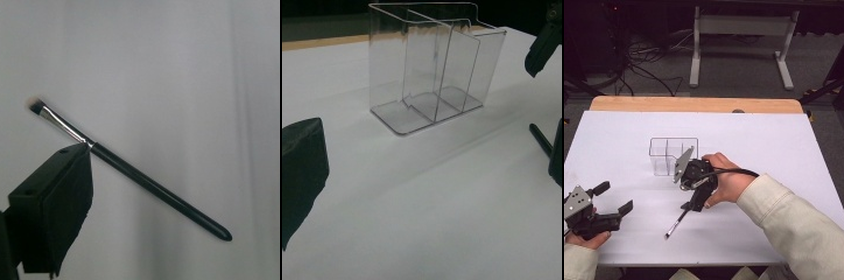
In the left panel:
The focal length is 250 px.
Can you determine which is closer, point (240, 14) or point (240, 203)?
point (240, 203)

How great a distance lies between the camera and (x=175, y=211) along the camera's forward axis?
0.159 m

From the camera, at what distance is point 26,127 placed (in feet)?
0.563

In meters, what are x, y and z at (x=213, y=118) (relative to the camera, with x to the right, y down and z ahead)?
(0.050, -0.015, 0.167)

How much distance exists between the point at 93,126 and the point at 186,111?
62 millimetres

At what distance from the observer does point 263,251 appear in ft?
0.501

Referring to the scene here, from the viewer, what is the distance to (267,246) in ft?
0.501

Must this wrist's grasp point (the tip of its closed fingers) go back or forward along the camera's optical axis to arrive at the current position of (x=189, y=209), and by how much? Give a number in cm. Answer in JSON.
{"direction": "forward", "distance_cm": 4.4}

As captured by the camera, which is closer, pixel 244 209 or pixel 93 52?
pixel 244 209

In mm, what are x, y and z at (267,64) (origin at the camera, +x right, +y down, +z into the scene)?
(91, -54, 172)

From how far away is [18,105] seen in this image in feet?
0.571

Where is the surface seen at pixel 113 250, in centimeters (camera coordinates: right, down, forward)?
(-1.6, 6.7, 15.7)

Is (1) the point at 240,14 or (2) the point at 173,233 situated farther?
(1) the point at 240,14

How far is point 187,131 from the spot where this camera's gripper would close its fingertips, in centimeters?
5.8

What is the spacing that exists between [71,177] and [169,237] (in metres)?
0.099

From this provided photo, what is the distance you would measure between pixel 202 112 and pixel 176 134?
0.023 metres

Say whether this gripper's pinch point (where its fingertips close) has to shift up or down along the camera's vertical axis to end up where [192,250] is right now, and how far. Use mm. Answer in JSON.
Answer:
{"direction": "down", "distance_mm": 62}

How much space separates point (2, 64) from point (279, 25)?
19.7 centimetres

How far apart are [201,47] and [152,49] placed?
0.035 meters

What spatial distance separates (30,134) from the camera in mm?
171

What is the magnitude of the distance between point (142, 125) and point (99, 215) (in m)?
0.063

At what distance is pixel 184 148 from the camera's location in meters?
0.165

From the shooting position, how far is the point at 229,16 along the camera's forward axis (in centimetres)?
17.8

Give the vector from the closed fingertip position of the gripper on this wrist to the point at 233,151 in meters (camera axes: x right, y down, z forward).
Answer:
(0.043, 0.001, 0.052)

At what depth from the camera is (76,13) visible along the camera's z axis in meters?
0.183
